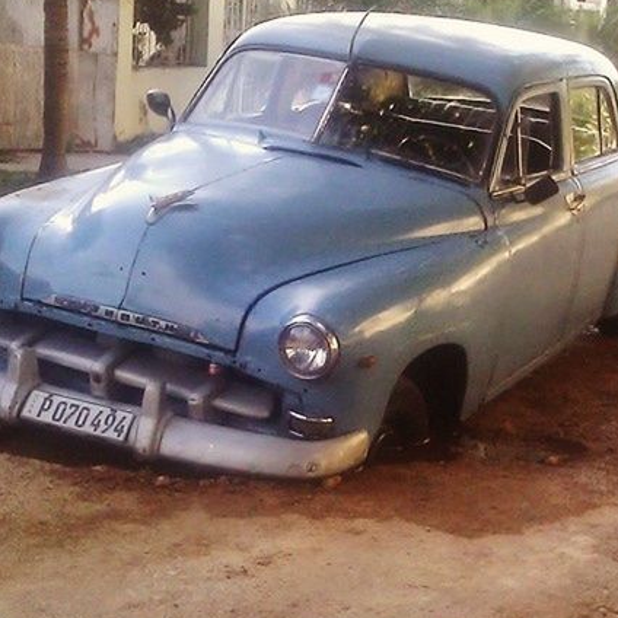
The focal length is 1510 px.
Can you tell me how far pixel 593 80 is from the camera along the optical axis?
662cm

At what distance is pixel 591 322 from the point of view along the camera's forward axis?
21.8 ft

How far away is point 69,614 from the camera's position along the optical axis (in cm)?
378

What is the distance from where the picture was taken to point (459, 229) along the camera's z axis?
17.2ft

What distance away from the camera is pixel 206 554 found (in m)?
4.24

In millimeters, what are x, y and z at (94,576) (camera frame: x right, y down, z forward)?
(-573, 713, 4029)

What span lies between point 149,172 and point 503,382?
4.98ft

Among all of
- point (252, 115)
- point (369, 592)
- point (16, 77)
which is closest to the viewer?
point (369, 592)

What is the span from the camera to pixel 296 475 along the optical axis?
4.57 meters

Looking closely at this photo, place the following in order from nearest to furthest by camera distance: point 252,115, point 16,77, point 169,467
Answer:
point 169,467 → point 252,115 → point 16,77

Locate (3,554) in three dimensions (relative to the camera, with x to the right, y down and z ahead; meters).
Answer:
(-0.84, 0.67, 4.14)

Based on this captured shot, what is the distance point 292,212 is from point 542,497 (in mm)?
1250

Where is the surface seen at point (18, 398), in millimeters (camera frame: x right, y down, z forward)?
(-935, 288, 4859)

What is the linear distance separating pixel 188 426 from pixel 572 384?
8.36 ft

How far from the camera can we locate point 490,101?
5660 mm

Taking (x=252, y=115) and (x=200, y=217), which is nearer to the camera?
(x=200, y=217)

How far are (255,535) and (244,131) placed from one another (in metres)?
1.92

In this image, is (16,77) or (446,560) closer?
(446,560)

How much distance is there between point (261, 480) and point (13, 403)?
0.84 m

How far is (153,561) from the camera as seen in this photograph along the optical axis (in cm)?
415

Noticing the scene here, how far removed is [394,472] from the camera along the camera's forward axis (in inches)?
199

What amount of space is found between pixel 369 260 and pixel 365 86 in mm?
1026

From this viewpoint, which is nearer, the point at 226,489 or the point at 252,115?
the point at 226,489
